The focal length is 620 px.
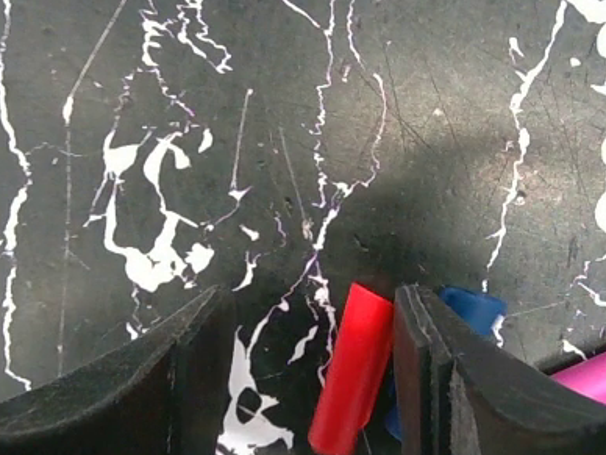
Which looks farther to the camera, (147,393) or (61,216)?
(61,216)

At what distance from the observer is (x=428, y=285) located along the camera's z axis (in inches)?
6.07

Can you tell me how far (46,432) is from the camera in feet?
0.194

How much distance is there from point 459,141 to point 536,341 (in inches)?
2.11

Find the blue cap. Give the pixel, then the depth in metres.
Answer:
(474,307), 0.144 metres

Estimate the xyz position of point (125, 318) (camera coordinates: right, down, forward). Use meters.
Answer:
(-0.048, 0.025, 0.170)

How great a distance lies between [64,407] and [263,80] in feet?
0.338

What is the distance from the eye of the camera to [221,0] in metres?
0.159

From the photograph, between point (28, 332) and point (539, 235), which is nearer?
point (539, 235)

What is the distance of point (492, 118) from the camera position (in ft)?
0.486

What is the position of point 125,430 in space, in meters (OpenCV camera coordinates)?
(-0.021, 0.024, 0.073)

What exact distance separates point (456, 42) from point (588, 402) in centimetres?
9.9

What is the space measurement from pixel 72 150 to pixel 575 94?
0.429 feet

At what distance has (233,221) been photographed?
163 mm

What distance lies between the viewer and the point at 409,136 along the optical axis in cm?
15.2

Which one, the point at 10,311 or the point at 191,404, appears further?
the point at 10,311

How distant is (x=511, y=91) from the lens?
147 millimetres

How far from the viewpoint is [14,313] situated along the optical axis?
17.6cm

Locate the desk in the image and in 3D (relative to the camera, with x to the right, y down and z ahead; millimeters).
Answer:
(80,35), at (-59, -51, 167)

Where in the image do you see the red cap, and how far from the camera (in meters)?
(352, 371), 0.148 meters
